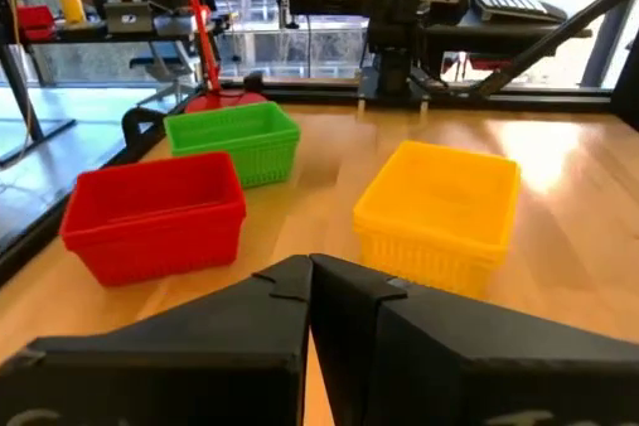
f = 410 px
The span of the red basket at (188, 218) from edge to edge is 5.9 inches.
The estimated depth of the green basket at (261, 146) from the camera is 19.1 inches.
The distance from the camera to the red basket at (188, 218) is 13.8 inches.
